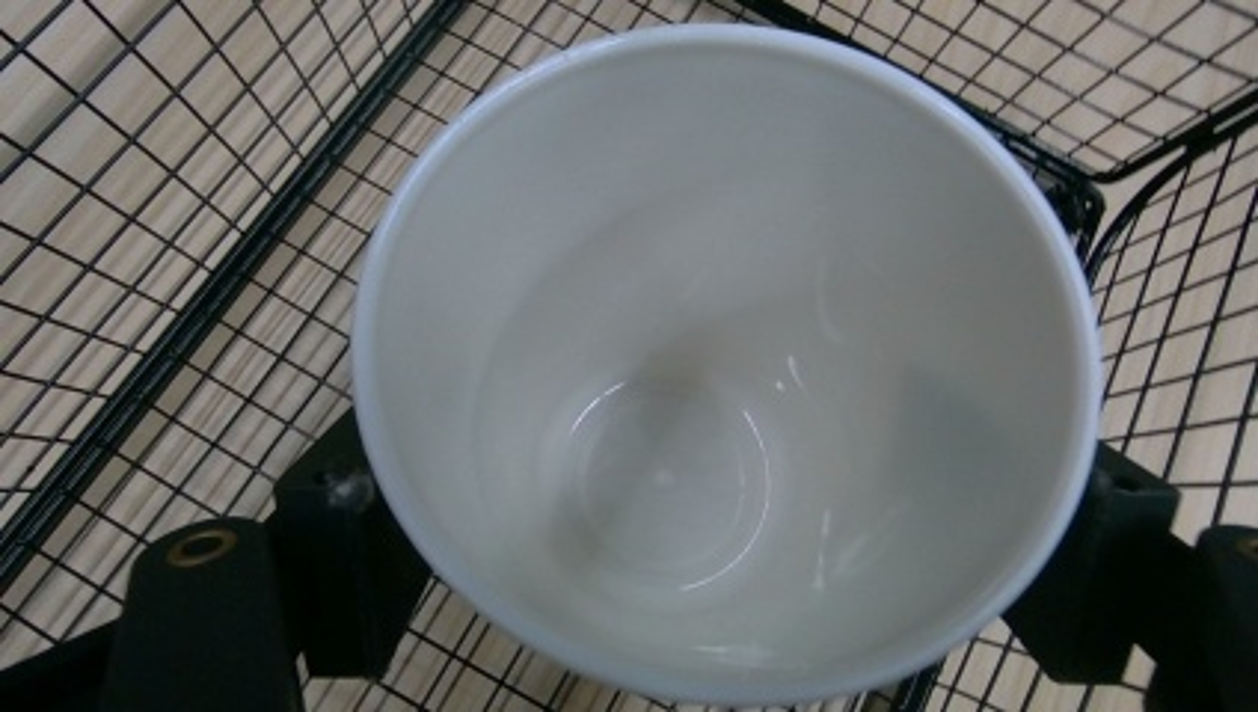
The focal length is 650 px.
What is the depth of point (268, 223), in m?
0.171
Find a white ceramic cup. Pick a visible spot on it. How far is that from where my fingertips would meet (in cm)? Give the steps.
Where the fingertips would meet: pixel (684, 399), depth ≈ 11.4 cm
White ceramic cup: pixel (769, 339), depth ≈ 10.1 cm
Forward = object depth - fingertip depth = 10.1 - 11.4 = -1.3 cm
Right of the fingertips ≈ 1.2 cm
Down from the fingertips ≈ -1.0 cm
Straight-line distance = sqrt(forward^2 + right^2 + down^2) = sqrt((-1.3)^2 + 1.2^2 + (-1.0)^2) = 2.0 cm
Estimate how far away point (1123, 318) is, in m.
0.197
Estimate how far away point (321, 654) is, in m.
0.069
